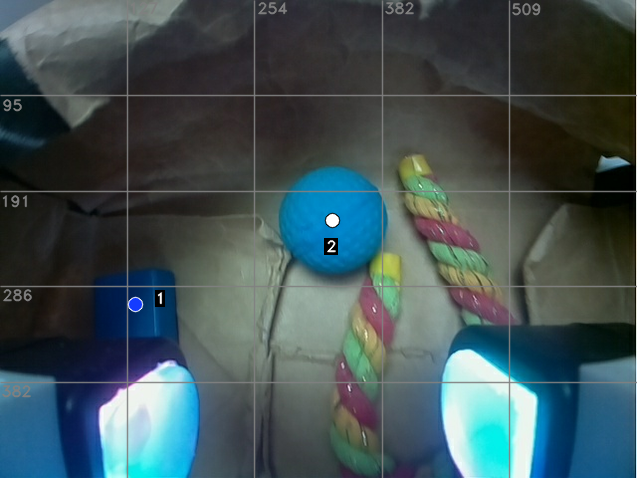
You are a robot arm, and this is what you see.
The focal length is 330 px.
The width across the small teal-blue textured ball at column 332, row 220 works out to 38 millimetres.
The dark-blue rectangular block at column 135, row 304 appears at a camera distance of 129 millimetres.
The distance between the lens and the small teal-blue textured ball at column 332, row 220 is 110 millimetres.
